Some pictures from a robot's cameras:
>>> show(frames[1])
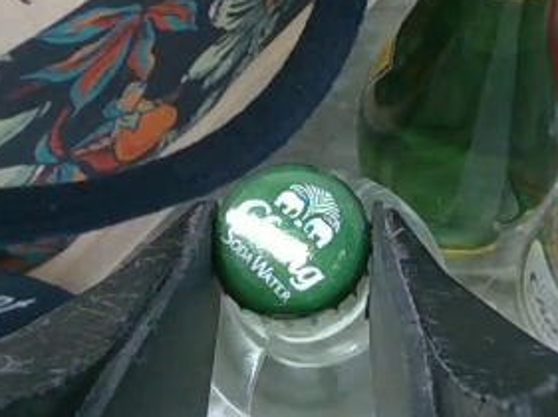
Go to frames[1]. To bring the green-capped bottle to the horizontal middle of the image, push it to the left.
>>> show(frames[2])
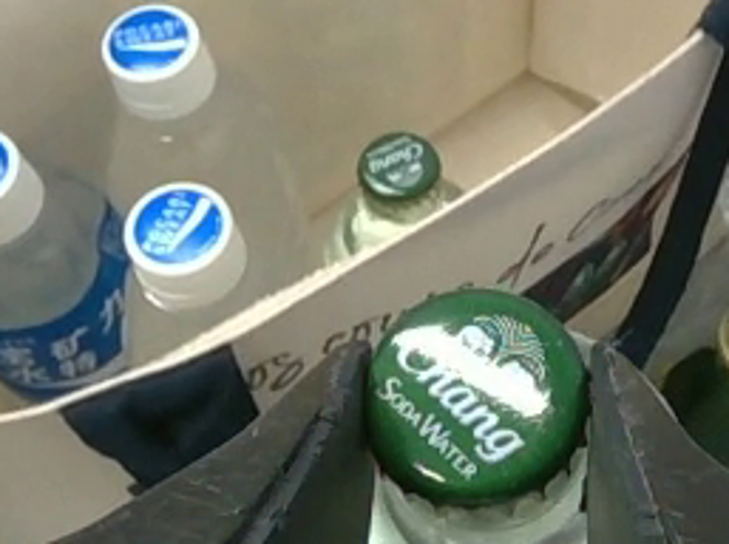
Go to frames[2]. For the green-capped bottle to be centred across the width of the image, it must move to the left.
